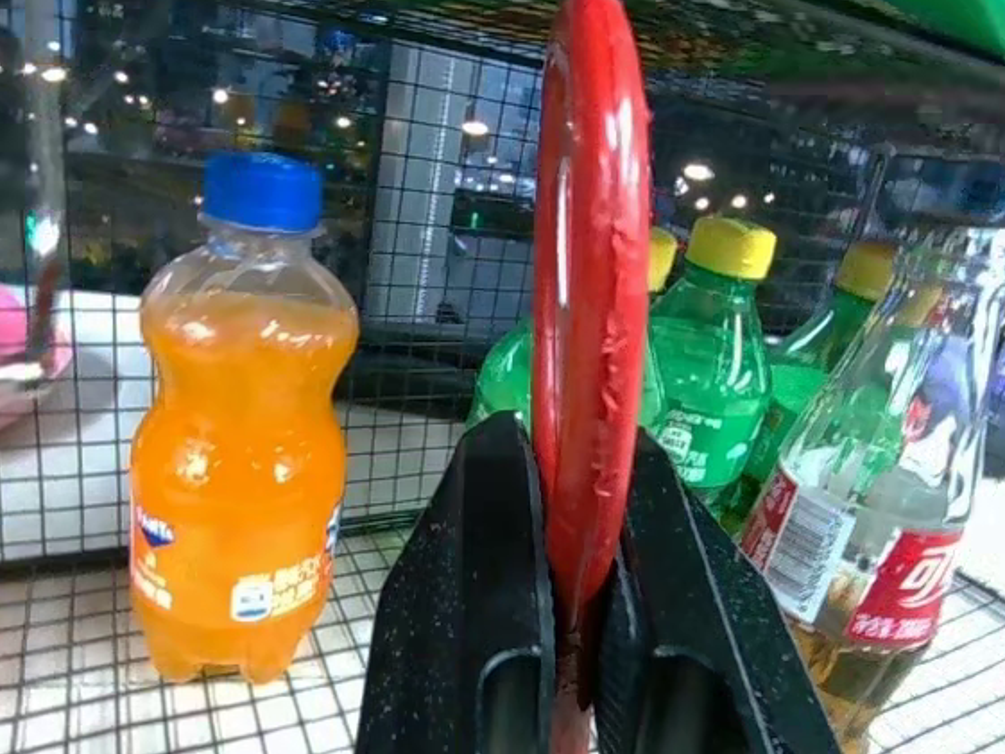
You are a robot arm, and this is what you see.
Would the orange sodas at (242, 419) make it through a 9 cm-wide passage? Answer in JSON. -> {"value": true}
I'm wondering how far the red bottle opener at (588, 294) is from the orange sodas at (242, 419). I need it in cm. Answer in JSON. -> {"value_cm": 17.1}
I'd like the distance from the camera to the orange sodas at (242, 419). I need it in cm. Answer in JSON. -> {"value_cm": 20.7}
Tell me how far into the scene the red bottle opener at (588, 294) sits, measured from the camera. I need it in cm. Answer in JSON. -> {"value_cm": 5.7}
